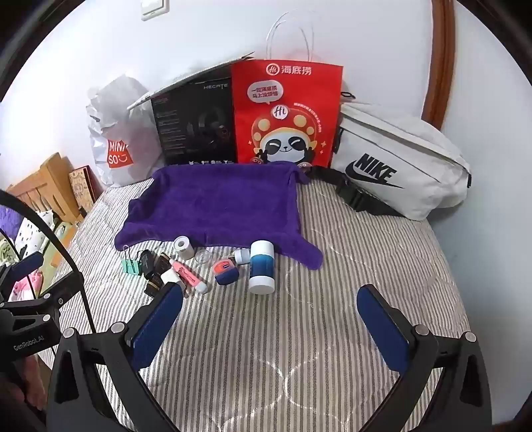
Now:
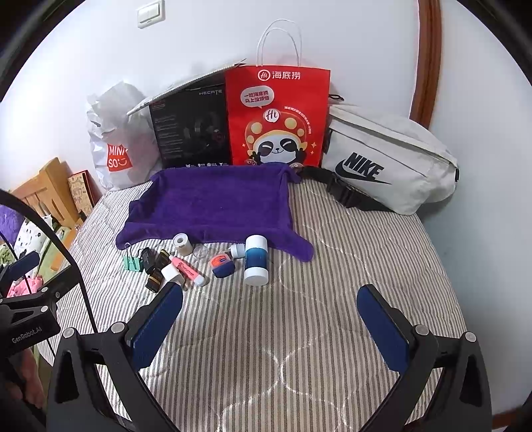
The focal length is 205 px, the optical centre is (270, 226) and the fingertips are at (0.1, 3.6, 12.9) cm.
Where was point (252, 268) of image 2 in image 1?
[257, 276]
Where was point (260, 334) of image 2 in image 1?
[264, 346]
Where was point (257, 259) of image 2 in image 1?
[262, 267]
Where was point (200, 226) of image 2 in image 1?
[203, 229]
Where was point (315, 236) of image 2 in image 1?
[323, 242]
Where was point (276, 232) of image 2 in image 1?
[283, 236]
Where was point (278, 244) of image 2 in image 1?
[285, 250]
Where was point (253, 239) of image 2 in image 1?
[259, 245]
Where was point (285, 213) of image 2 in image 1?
[293, 216]
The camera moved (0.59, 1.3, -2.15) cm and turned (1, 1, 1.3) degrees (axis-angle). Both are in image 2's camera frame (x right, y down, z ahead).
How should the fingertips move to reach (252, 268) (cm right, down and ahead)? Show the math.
In image 1: (257, 276)
Lens distortion: too large to triangulate
Depth ~ 29.1 cm
Right of the camera = (x - centre x) * depth / focal length = (252 - 270) * 29.1 / 205 = -2.6 cm
Down from the camera = (y - centre y) * depth / focal length = (268 - 226) * 29.1 / 205 = 6.0 cm
Offset = (right, down, depth) - fingertips = (-2.6, 6.0, 29.1) - (0.1, 3.6, 12.9) = (-2.7, 2.4, 16.2) cm
Between the fingers? no
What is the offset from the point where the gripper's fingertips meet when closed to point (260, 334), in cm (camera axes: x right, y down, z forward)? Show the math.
In image 1: (264, 346)
Lens distortion: too large to triangulate
Depth ~ 25.1 cm
Right of the camera ~ -1.3 cm
Down from the camera ~ 14.7 cm
Offset = (right, down, depth) - fingertips = (-1.3, 14.7, 25.1) - (0.1, 3.6, 12.9) = (-1.4, 11.1, 12.2) cm
Between the fingers? no
